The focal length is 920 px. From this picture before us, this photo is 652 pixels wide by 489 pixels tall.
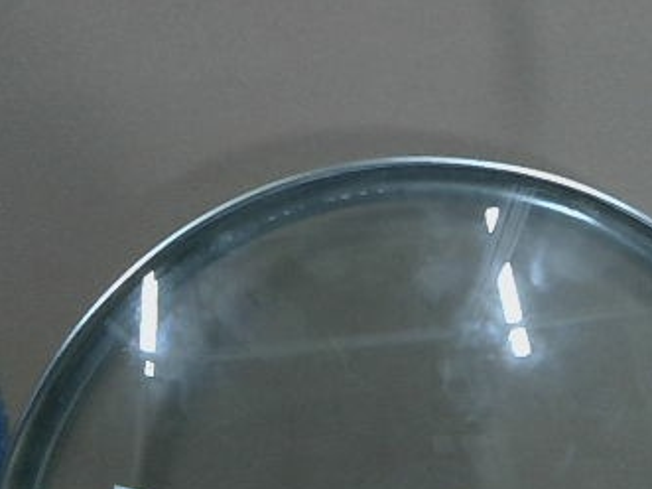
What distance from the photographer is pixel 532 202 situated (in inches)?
7.74

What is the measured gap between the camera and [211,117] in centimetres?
20.6

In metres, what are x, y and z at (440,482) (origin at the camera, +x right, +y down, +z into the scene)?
(0.025, 0.052, 0.206)

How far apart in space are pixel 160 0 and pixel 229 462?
10.4 centimetres

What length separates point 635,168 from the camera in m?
0.198

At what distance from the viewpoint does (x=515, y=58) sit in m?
0.198

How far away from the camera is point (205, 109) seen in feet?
0.674

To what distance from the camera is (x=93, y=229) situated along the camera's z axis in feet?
0.692

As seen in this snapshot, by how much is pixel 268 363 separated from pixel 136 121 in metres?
0.062

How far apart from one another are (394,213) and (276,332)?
37 mm

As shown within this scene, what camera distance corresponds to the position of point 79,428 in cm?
20.8

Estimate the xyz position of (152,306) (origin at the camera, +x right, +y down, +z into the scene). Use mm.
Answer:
(-38, 13, 206)

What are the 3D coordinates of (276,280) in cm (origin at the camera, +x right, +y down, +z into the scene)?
(-1.1, 0.8, 20.4)

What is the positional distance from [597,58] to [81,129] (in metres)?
0.116

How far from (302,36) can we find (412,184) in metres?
0.041

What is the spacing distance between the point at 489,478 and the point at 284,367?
0.051 meters

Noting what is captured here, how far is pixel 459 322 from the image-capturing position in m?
0.202

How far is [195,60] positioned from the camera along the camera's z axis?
0.671 ft
